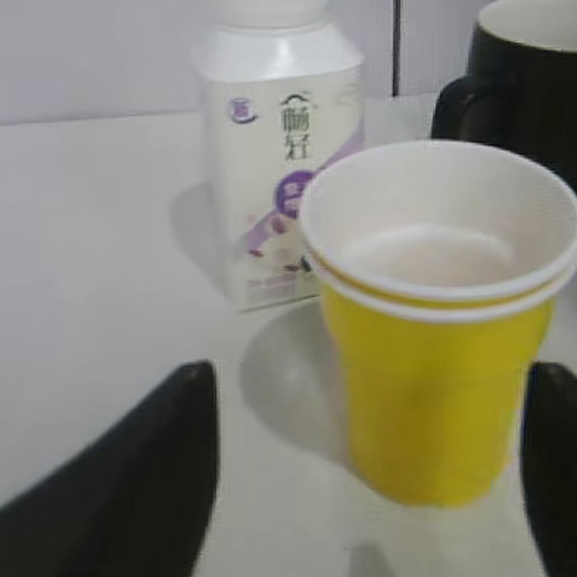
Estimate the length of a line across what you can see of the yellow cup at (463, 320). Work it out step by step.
True span ~ 9.7 cm
Edge pixels: (426, 141), (496, 478)
Span in the image = sqrt((496 - 426)**2 + (478 - 141)**2) = 344 px
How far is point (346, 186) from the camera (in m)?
0.20
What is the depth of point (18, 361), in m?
0.25
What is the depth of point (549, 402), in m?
0.10
